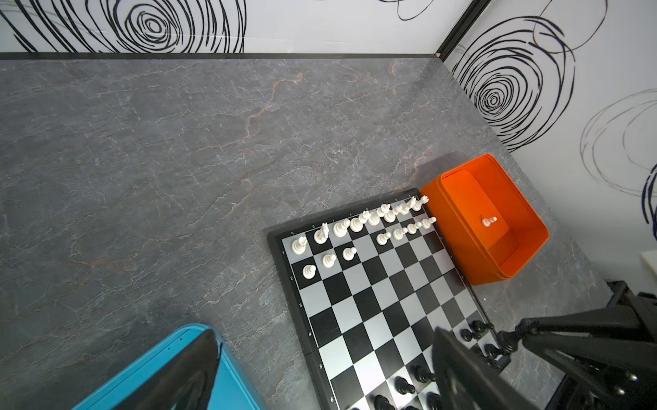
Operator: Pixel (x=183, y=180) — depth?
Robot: Somewhere near 12.0in.
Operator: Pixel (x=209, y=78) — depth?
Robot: Somewhere near 15.2in.
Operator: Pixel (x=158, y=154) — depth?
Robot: Somewhere near 12.1in.
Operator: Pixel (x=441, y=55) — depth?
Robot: Somewhere near 28.5in.
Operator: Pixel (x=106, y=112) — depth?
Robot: Somewhere near 12.1in.
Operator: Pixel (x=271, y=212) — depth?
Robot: Somewhere near 12.9in.
